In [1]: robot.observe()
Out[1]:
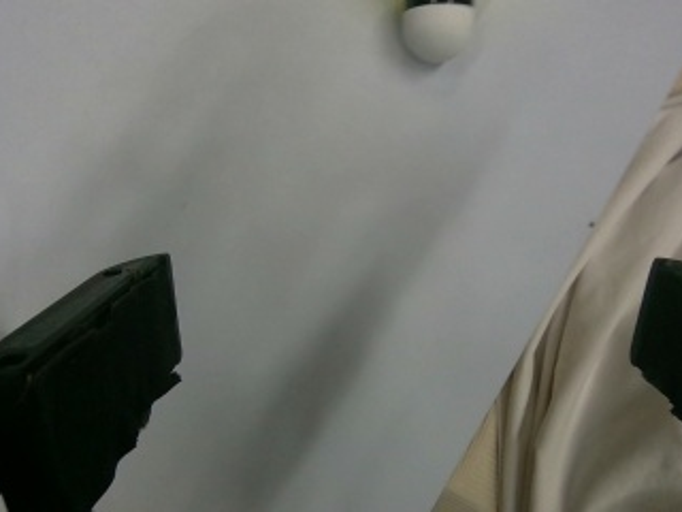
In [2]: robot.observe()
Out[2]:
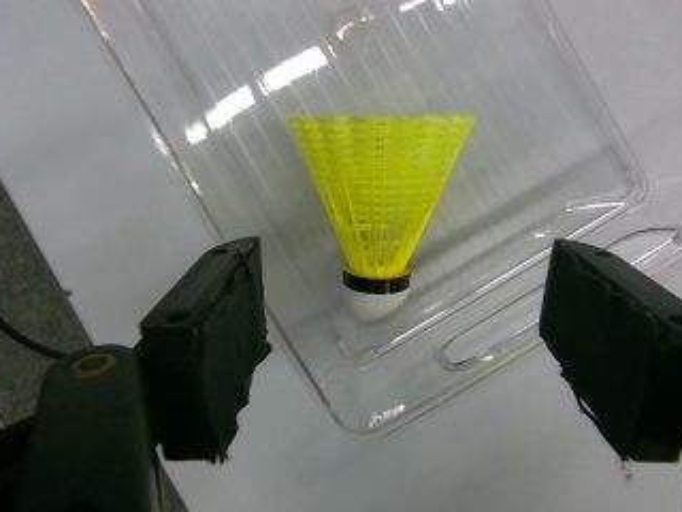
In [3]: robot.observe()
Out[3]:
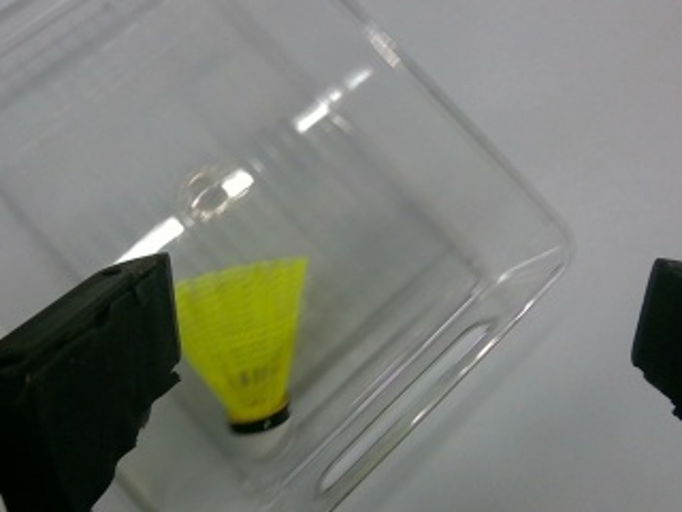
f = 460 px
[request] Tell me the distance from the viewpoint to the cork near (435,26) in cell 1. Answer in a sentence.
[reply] It's about 6.5 inches away.
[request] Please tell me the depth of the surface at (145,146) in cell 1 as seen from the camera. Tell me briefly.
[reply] Roughly 7.0 inches.
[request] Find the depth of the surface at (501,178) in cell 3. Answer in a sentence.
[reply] It's 9.2 inches away.
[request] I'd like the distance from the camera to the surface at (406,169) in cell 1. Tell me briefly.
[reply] About 7.4 inches from the camera.
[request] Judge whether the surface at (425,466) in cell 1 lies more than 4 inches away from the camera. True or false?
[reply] true
